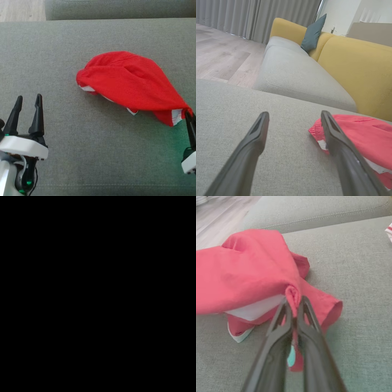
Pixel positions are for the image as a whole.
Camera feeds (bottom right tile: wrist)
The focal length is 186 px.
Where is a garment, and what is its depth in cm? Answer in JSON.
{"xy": [232, 276], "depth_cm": 16.3}
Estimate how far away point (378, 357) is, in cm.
16.4
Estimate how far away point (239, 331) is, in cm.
20.9
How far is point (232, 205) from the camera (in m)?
2.57
